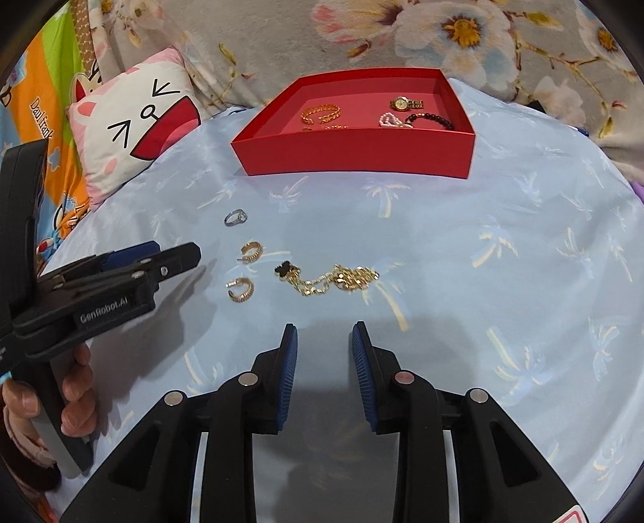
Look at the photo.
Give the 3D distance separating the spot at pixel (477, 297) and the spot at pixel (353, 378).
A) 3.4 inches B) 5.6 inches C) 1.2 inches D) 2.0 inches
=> A
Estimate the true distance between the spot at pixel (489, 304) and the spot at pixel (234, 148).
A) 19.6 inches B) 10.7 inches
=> B
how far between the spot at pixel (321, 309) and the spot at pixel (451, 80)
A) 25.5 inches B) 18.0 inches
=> B
